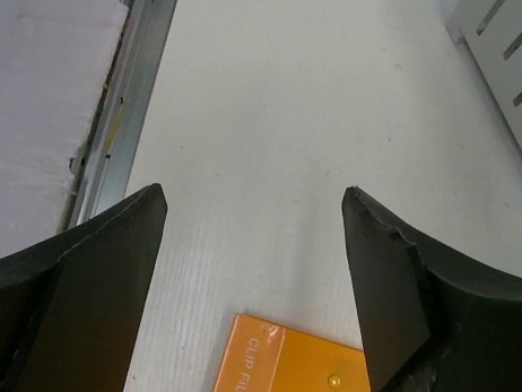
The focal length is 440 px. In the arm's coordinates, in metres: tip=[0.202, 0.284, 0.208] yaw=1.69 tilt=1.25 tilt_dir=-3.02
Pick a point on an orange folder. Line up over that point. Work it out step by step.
Orange folder: pixel (279, 368)
Where the gripper would land: (266, 263)
Offset right in the image ≈ 0.011 m
Offset up in the image ≈ -0.069 m
Image right, in the arm's axes = (cos(yaw), sin(yaw)) = (cos(1.69), sin(1.69)) = (-0.119, 0.993)
Image up, in the arm's axes = (-sin(yaw), cos(yaw)) = (-0.993, -0.119)
Move = offset right · image right + offset up · image up = 0.011 · (-0.119, 0.993) + (-0.069) · (-0.993, -0.119) = (0.067, 0.019) m
Target = tip + move = (0.202, 0.284) + (0.067, 0.019) = (0.269, 0.303) m
Distance to move = √(0.067² + 0.019²) = 0.070 m
Lined up already (within 0.02 m)? 0.070 ≥ 0.02, so no
